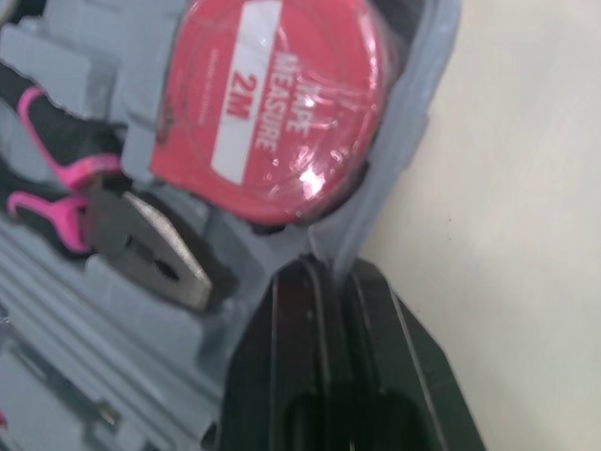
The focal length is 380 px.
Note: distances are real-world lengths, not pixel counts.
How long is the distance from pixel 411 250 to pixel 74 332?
107 millimetres

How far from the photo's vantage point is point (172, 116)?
0.087 metres

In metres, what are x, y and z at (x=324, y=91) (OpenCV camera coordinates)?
(0.005, -0.025, 0.072)

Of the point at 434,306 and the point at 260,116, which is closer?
the point at 260,116

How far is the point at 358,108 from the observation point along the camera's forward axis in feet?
0.230

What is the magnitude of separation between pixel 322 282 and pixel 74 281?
0.299ft

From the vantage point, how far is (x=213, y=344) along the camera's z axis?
9.9 centimetres

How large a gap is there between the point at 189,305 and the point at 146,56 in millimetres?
63

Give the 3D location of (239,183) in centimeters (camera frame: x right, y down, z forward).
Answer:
(-1.3, -0.9, 8.1)

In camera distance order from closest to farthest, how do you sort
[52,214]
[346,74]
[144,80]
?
[346,74], [144,80], [52,214]

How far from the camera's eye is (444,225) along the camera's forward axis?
104 millimetres

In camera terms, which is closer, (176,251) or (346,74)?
(346,74)

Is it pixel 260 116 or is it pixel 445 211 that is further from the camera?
pixel 445 211

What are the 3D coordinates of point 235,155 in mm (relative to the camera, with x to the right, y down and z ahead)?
(-14, -15, 81)

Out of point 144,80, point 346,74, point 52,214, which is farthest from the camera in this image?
point 52,214

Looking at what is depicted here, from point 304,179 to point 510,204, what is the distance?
0.060 metres

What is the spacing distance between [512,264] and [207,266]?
79mm

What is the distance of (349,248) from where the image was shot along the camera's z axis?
0.081 metres

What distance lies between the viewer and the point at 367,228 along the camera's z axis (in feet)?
0.263

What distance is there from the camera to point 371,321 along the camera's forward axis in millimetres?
64

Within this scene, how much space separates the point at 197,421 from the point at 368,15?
0.103m

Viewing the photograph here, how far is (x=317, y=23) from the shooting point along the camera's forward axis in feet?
0.235

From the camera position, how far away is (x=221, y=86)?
80mm
